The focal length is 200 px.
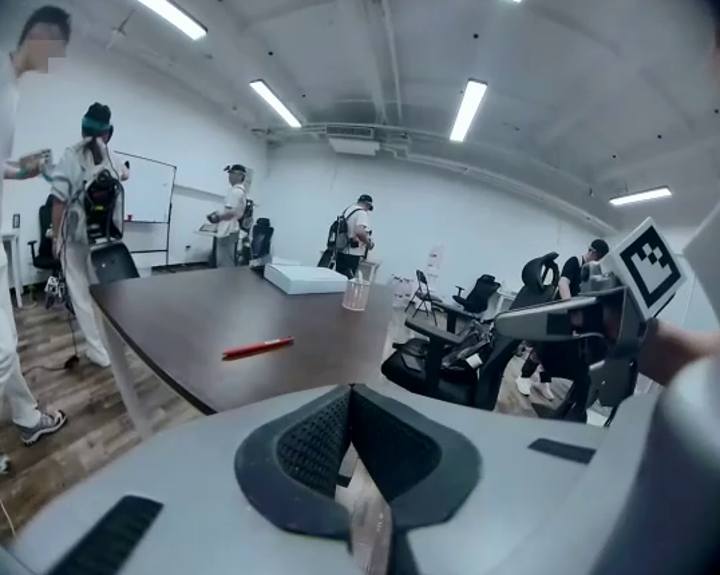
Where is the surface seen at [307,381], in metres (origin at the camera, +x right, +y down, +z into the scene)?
(-0.084, 0.153, 0.303)

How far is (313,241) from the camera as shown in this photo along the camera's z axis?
4377 millimetres

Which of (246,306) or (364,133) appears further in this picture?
(364,133)

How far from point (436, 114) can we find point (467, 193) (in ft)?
5.318

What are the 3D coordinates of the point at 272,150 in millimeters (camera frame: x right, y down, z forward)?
(-2206, -3528, 4304)

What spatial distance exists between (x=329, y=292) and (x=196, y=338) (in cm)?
58.4

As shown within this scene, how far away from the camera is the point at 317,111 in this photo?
3.186 m

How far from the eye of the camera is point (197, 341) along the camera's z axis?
306mm

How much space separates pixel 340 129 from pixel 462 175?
101.01 inches

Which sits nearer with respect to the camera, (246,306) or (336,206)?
(246,306)

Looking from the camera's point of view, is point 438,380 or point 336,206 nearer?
point 438,380

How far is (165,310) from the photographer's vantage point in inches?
13.99

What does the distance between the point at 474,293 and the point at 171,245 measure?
557.0 centimetres

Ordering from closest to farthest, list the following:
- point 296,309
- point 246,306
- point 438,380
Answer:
point 246,306
point 296,309
point 438,380

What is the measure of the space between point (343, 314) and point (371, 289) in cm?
50.7

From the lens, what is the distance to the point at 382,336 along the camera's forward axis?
0.548m

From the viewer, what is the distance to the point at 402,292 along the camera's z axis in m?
3.924

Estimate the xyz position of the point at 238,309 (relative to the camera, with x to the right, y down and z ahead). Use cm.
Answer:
(-32.2, 6.0, 48.5)

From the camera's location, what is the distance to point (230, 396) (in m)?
0.224

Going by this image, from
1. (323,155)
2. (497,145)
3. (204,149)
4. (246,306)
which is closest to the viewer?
(246,306)

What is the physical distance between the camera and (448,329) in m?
1.267

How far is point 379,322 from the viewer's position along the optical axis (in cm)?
64.4

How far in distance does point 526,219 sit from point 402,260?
2.797 meters
